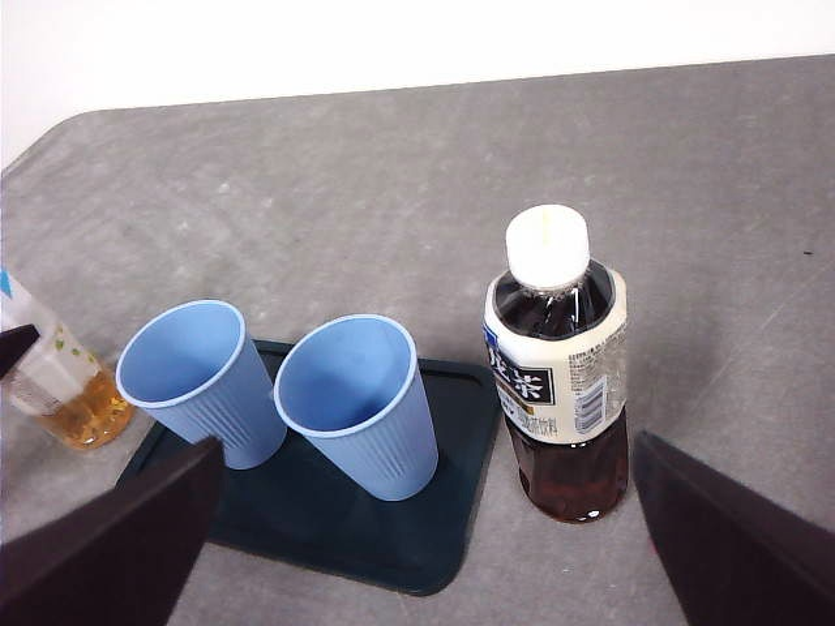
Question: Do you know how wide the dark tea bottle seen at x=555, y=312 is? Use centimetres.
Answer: Looks like 5.7 cm.

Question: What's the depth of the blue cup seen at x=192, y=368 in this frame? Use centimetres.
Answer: That's 41.4 cm.

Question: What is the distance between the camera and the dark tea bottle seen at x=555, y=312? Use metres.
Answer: The camera is 0.231 m from the dark tea bottle seen at x=555, y=312.

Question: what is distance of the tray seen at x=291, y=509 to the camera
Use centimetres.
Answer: About 39.7 cm from the camera.

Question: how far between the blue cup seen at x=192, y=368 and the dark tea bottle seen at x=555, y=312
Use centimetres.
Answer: Around 28.5 cm, point to point.

